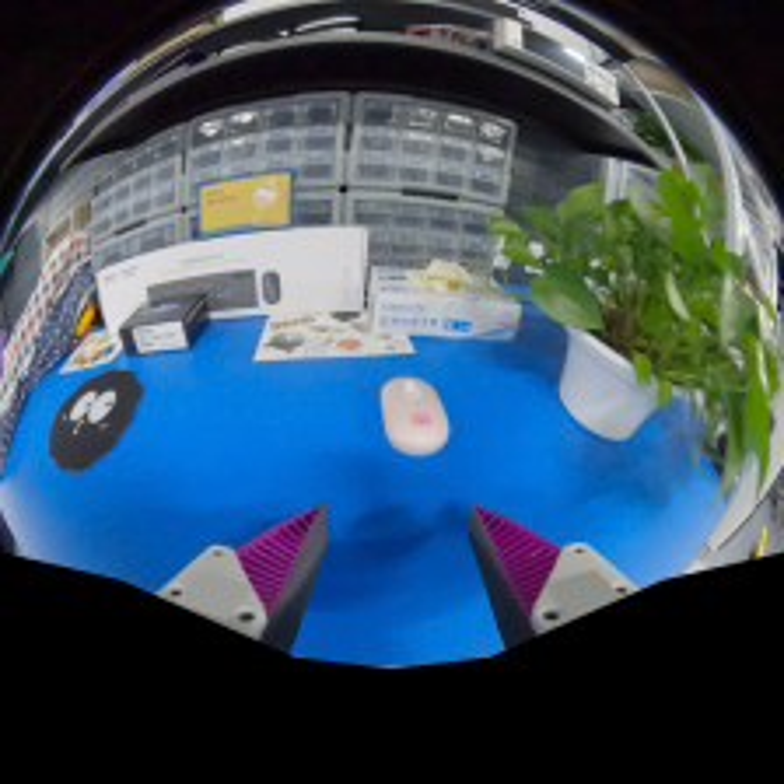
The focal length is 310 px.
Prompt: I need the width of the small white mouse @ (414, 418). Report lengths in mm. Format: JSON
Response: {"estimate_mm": 53}

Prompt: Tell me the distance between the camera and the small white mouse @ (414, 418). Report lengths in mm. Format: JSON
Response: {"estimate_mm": 262}

